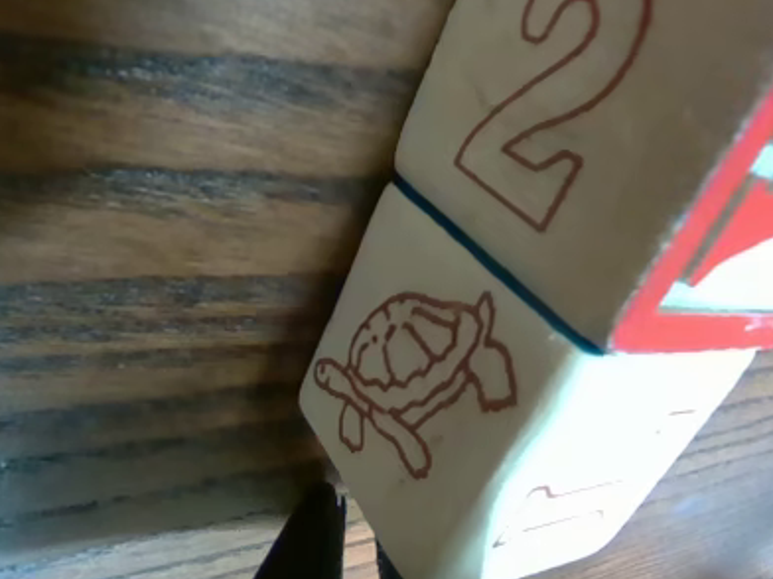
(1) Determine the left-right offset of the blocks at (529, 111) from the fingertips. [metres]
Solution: I'd say 0.015 m to the right.
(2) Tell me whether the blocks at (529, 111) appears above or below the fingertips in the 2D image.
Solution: In the 2D image, the blocks at (529, 111) is above the fingertips.
